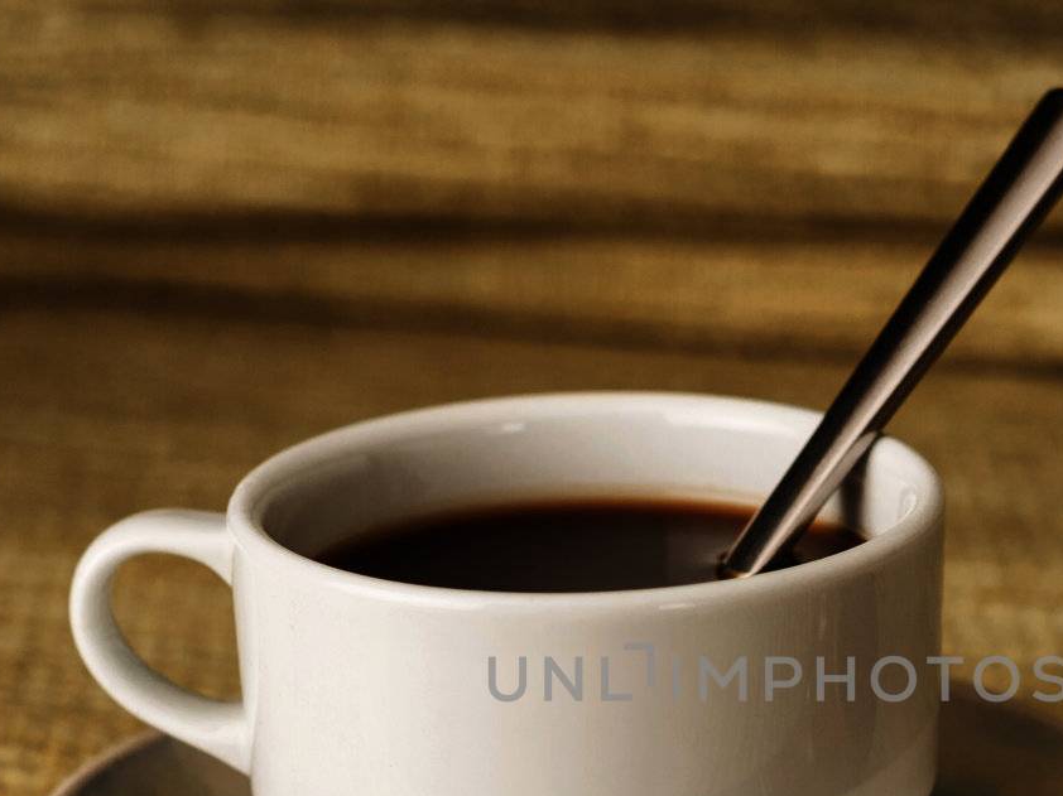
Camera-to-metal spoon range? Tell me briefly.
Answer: Somewhere near 41.1 cm.
